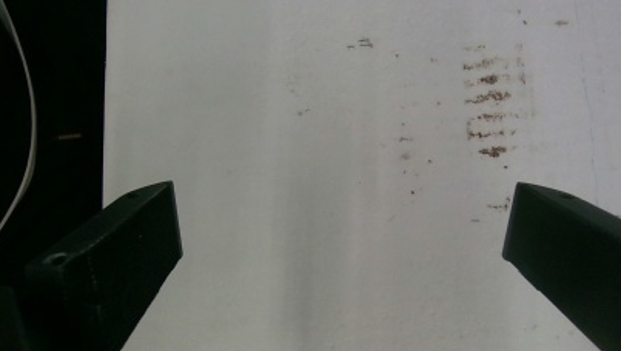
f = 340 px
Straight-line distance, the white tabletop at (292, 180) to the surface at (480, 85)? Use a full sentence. The vector from the white tabletop at (292, 180) to the surface at (480, 85) has a length of 13.0 centimeters.
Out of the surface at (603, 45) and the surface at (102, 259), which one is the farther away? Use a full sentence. Comparing the surface at (102, 259) and the surface at (603, 45), the more distant object is the surface at (603, 45).
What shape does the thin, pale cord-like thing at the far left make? A gentle curve
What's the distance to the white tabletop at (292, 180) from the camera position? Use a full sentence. Looking through the camera, the white tabletop at (292, 180) is about 20.2 centimeters away.
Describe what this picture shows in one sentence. Two black gripper fingers reach in over a plain white surface with brown smudges and specks on it, beside a dark area on the left.
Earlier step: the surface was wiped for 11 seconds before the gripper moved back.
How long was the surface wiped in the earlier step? 11 seconds
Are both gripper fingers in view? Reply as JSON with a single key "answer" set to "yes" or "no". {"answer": "yes"}
